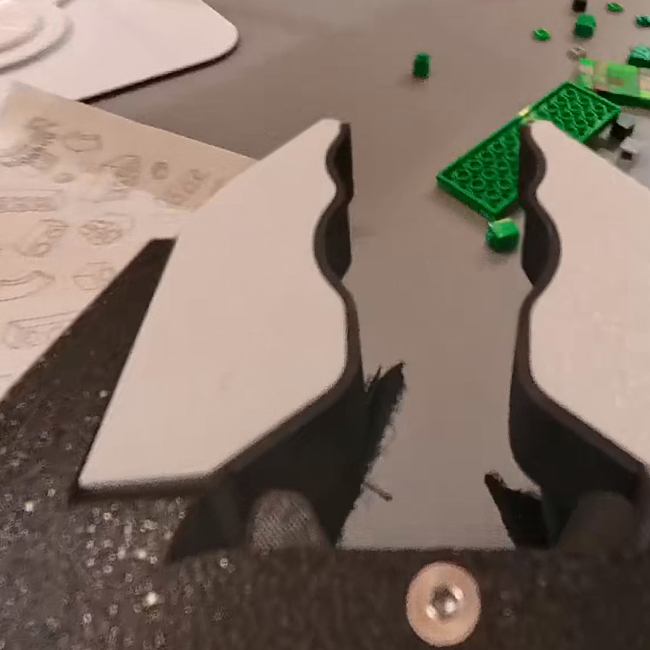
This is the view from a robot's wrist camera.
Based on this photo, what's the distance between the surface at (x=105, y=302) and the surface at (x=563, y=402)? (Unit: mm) Approx. 60 millimetres.
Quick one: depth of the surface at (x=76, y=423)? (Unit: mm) Approx. 78 millimetres.
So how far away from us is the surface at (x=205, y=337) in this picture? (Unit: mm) Approx. 84 millimetres.
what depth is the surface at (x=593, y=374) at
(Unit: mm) Approx. 72 millimetres.
